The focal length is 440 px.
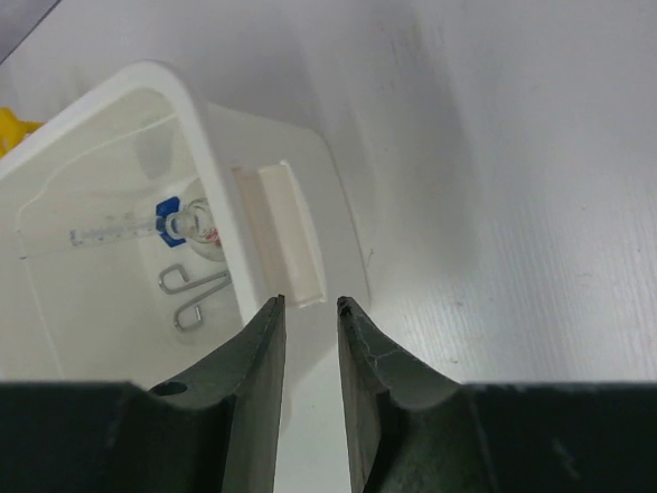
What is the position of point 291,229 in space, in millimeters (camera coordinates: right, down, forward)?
(-21, -10, 245)

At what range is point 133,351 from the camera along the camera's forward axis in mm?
482

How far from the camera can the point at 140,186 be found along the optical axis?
45.4 centimetres

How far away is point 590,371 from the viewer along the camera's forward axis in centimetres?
30.9

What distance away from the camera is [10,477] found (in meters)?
0.030

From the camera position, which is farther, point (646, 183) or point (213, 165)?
point (646, 183)

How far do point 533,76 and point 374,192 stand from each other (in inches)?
5.50

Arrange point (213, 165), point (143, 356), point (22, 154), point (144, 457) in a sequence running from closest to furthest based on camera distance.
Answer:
1. point (144, 457)
2. point (213, 165)
3. point (22, 154)
4. point (143, 356)

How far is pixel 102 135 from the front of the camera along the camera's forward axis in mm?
295

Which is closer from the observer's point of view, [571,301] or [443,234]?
[571,301]

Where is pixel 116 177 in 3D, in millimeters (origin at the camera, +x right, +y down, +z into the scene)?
(-197, -64, 401)

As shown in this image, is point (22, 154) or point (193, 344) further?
point (193, 344)

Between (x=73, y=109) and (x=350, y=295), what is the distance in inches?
8.98

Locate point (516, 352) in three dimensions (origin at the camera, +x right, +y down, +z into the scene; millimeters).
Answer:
(143, 80, 332)

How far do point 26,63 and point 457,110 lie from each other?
582mm

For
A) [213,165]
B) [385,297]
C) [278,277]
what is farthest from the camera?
[385,297]

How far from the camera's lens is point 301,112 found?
0.388 meters

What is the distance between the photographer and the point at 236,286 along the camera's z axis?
0.728 ft

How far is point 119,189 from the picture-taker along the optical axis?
17.32 inches

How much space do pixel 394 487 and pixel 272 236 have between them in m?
0.192

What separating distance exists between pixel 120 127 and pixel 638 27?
0.330 metres

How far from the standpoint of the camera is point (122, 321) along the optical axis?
0.479m

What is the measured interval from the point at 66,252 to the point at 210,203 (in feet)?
1.008
